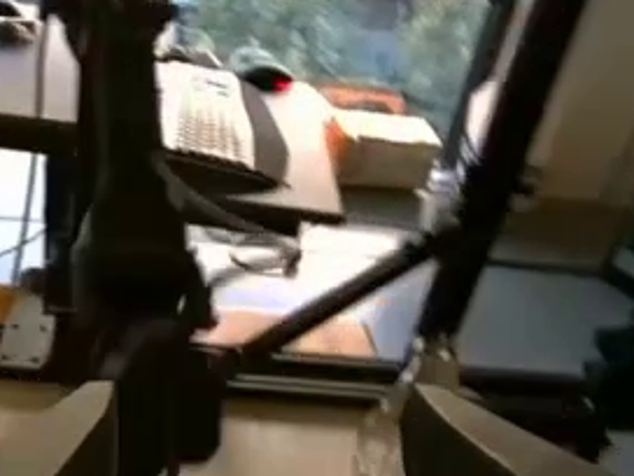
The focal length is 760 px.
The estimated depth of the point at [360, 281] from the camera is 765 millimetres.
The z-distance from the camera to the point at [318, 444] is 762 millimetres.
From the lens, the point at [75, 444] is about 77 millimetres away.
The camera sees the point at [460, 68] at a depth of 3913 millimetres.
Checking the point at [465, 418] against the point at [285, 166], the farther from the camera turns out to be the point at [285, 166].
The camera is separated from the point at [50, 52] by 1199 millimetres.
